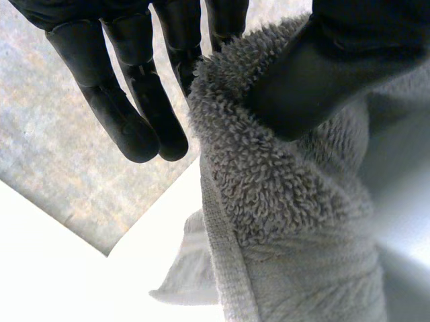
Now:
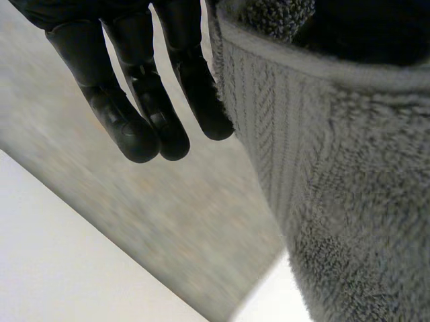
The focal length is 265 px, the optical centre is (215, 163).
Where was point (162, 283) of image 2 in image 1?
[37, 207]
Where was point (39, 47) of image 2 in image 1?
out of view
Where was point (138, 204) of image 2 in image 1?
[9, 117]
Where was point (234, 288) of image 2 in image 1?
[122, 214]
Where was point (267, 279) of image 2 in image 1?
[154, 206]
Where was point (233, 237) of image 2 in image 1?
[123, 163]
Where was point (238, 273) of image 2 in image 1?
[126, 200]
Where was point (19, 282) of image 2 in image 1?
out of view
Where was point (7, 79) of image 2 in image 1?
out of view
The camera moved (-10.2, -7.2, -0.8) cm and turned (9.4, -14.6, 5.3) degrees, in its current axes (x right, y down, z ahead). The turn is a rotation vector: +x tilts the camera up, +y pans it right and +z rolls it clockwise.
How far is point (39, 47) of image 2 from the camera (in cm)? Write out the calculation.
Same point in image 1: out of view, so can't triangulate
Depth ≈ 73.3 cm
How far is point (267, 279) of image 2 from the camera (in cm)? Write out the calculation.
Same point in image 1: (154, 206)
Lens distortion: small
Without the rotation = (154, 206) rotated by (-9.4, 14.6, -5.3) degrees = (228, 253)
Disparity in x = 228 - 267 = -39 px
Pixels from centre = 228 - 215 = 13 px
Depth = (focal length · move right - pixels from centre · move ahead) / disparity = (265 · (-10.2) - 13 · (-0.8)) / (-39) = (-2703 - (-10.4)) / (-39) = -2692.6 / (-39) = 69.0 cm
